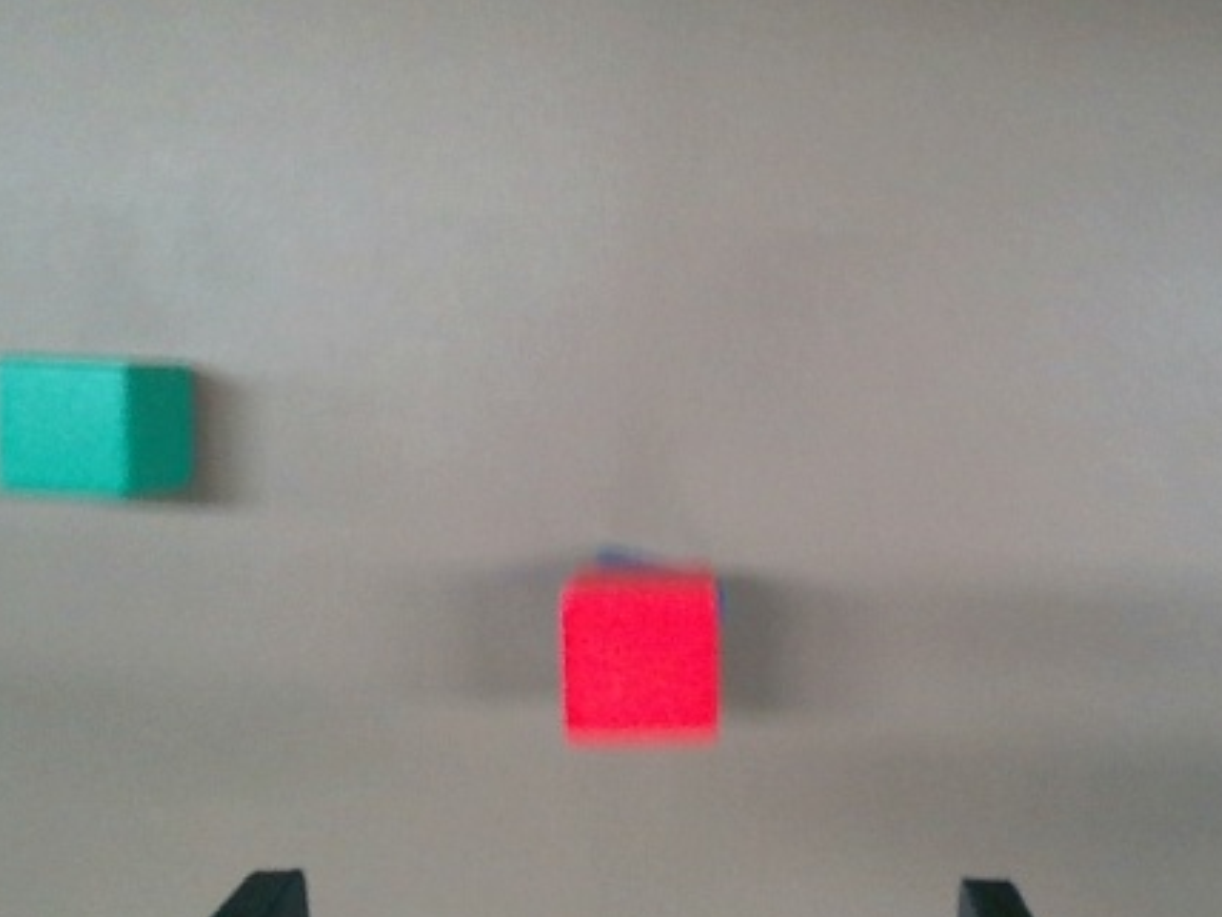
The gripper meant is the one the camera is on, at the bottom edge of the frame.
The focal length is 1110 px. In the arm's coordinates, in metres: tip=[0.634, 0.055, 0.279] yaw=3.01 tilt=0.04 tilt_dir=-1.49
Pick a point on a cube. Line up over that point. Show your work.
Cube: pixel (87, 427)
Spot straight below the gripper: (686, 631)
Gap right in the image ≈ -0.211 m
Gap up in the image ≈ 0.072 m
Image right, in the arm's axes = (cos(yaw), sin(yaw)) = (cos(3.01), sin(3.01)) = (-0.991, 0.131)
Image up, in the arm's axes = (-sin(yaw), cos(yaw)) = (-0.131, -0.991)
Move = gap right × image right + gap up × image up = -0.211 × (-0.991, 0.131) + 0.072 × (-0.131, -0.991) = (0.200, -0.099) m
New position = tip + move = (0.634, 0.055) + (0.200, -0.099) = (0.834, -0.044) m
Length of the move = √(0.200² + (-0.099)²) = 0.223 m
Lined up already (within 0.02 m)? 0.223 ≥ 0.02, so no
